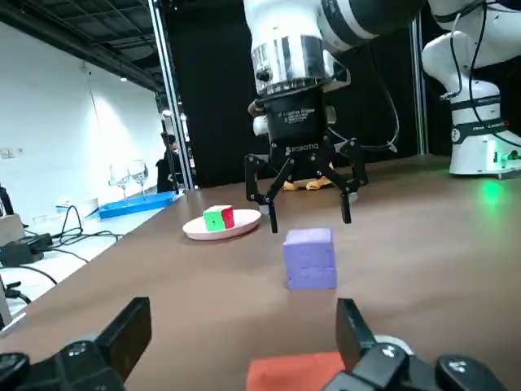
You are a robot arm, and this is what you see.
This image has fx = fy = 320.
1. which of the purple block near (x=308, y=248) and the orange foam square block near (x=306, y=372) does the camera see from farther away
That's the purple block.
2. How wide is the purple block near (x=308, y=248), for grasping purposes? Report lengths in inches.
I'd put it at 2.3 in.
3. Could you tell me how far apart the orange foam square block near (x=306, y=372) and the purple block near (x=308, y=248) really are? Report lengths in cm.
That's roughly 21.1 cm.
